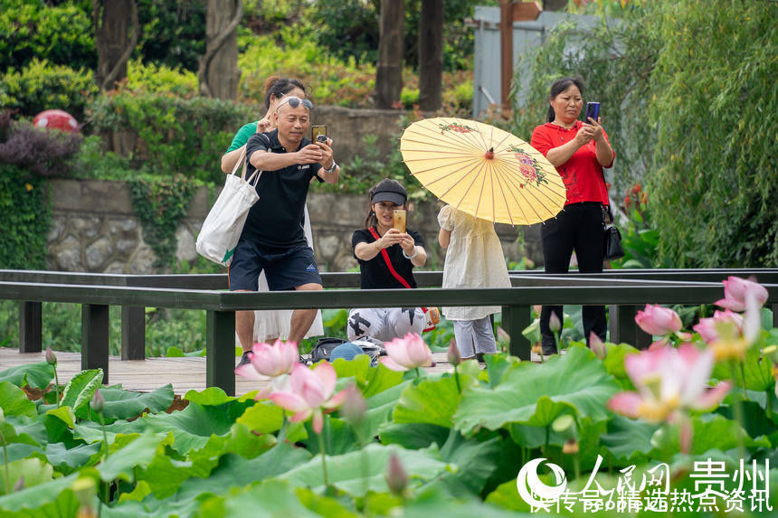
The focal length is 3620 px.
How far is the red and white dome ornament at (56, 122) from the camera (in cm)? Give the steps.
Opposite edges: (33, 119), (80, 127)
Real size ≈ 36.9 cm
Size in pixels = √((80 − 33)² + (127 − 119)²) = 48 px
Distance = focal length × real size / size in pixels = 3620 × 36.9 / 48 = 2782.9 cm
